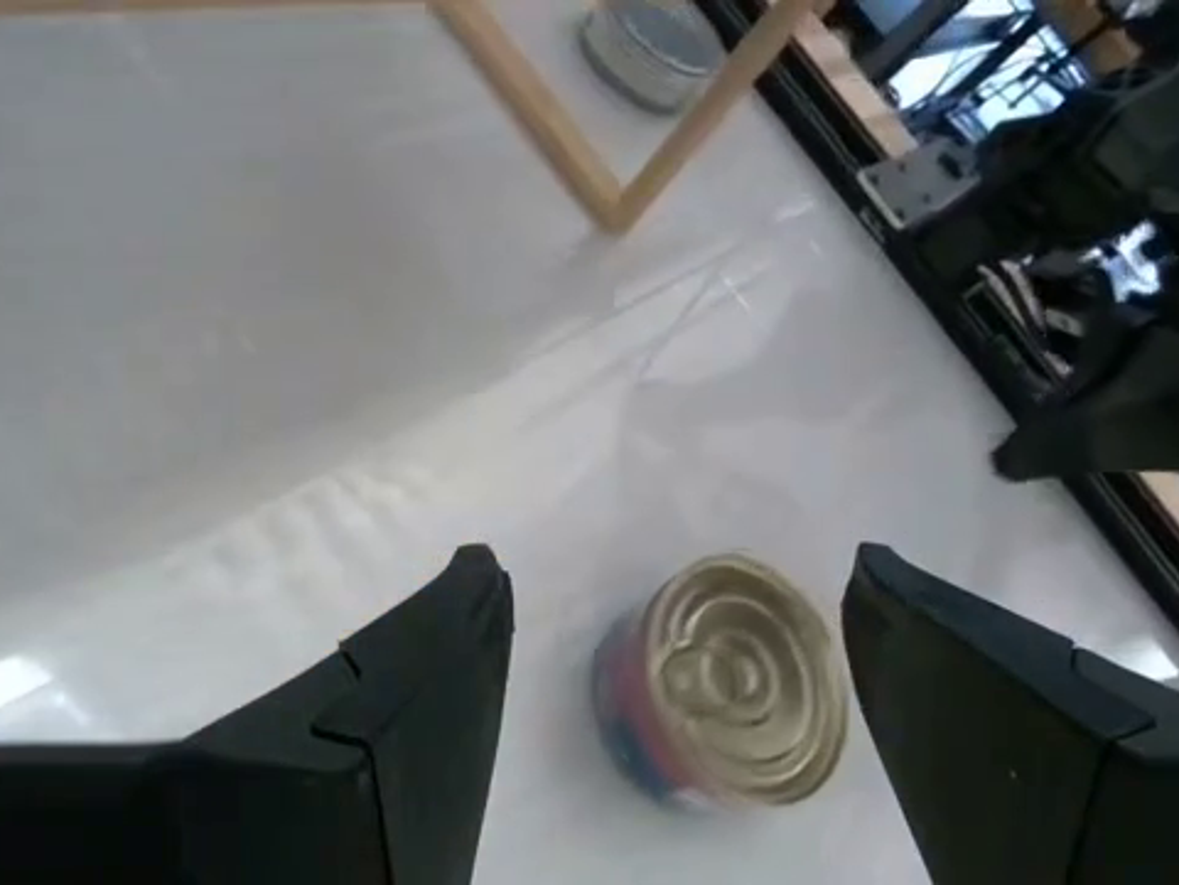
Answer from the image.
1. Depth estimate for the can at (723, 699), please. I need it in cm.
Depth: 26.5 cm.
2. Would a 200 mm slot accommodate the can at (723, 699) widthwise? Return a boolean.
true
